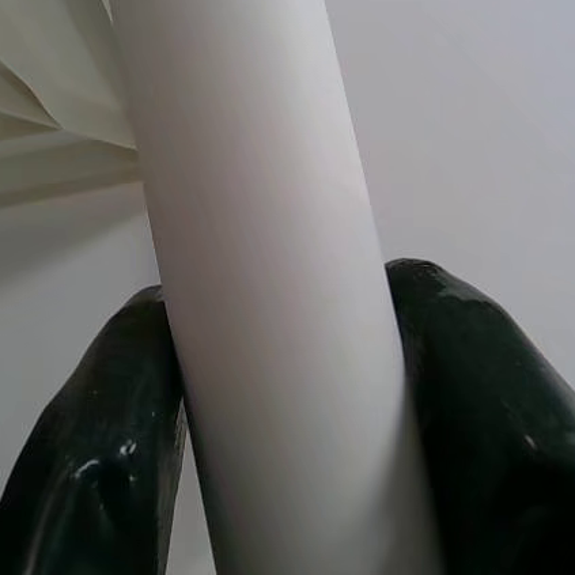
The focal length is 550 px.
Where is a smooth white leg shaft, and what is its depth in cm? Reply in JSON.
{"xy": [276, 292], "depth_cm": 6.6}
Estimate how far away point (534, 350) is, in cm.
6.3
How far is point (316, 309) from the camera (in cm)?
6.6
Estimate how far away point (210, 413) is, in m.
0.07
